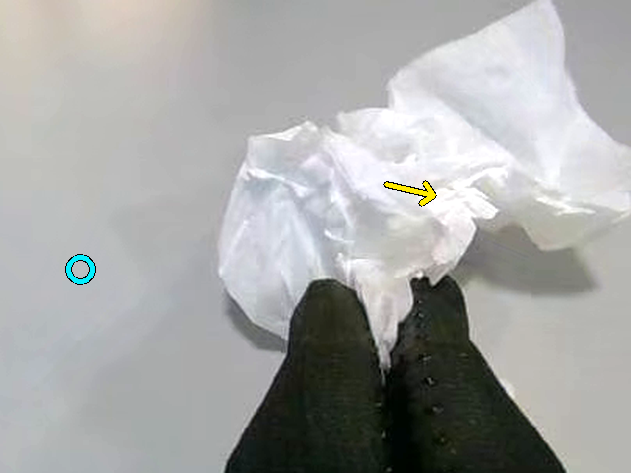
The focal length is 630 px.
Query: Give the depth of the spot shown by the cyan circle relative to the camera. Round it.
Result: 14 centimeters
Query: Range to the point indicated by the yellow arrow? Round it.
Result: 12 centimeters
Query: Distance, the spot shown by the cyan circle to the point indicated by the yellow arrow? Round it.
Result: 8 centimeters
